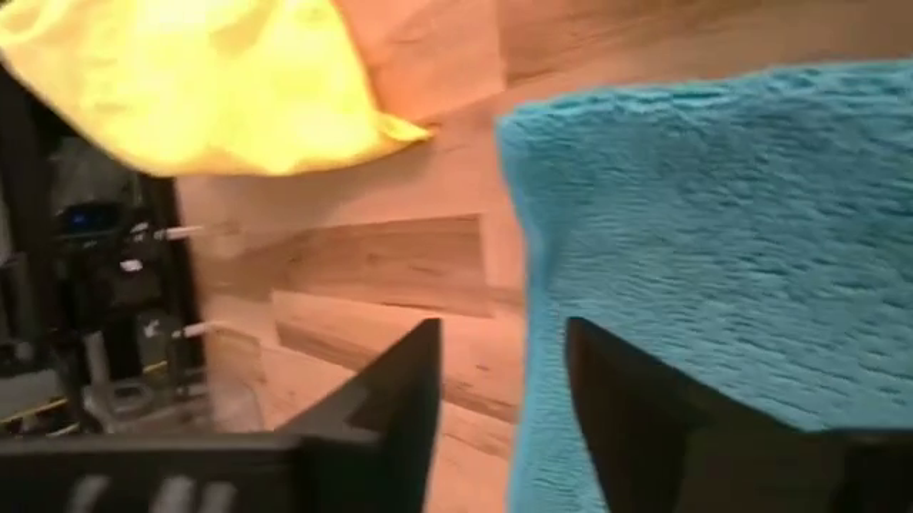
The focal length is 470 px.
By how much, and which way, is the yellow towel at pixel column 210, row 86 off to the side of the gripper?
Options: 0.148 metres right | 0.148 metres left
0.148 metres left
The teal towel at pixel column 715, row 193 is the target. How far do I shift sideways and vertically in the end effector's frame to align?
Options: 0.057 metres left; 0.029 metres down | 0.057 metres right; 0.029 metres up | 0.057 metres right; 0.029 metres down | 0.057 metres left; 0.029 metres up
0.057 metres right; 0.029 metres up
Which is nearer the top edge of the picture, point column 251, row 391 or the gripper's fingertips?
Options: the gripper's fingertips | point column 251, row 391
the gripper's fingertips
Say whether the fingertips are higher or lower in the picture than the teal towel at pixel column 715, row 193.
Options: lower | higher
lower
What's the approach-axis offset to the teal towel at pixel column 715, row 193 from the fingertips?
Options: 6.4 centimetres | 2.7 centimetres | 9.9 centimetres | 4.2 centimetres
2.7 centimetres
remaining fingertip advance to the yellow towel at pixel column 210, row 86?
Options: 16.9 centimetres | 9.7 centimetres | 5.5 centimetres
16.9 centimetres
